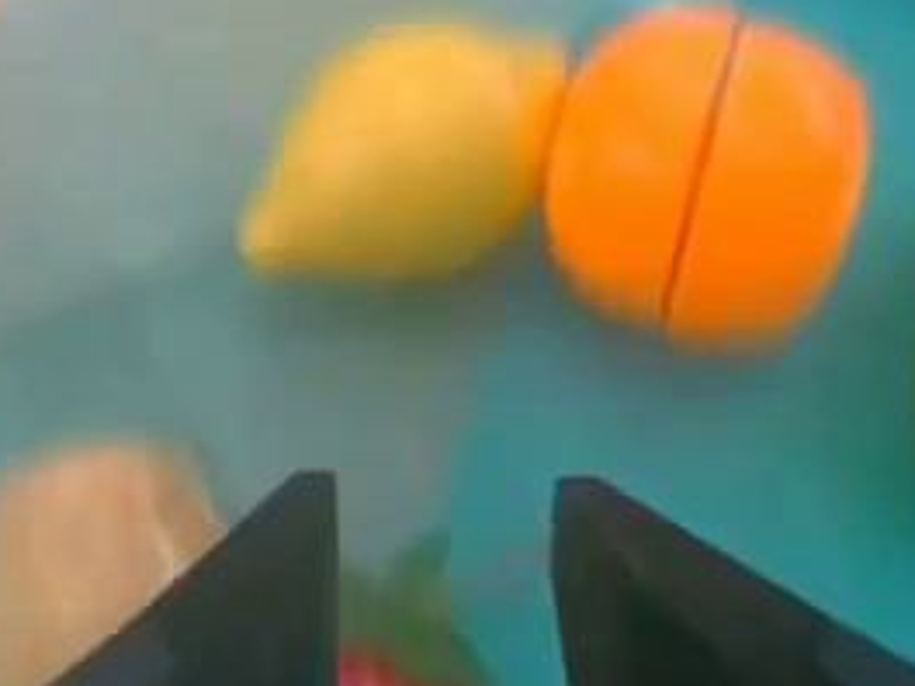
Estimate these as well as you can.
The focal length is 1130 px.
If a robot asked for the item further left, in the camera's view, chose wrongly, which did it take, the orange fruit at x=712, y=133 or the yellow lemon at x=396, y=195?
the orange fruit
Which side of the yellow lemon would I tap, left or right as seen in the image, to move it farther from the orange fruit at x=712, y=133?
right
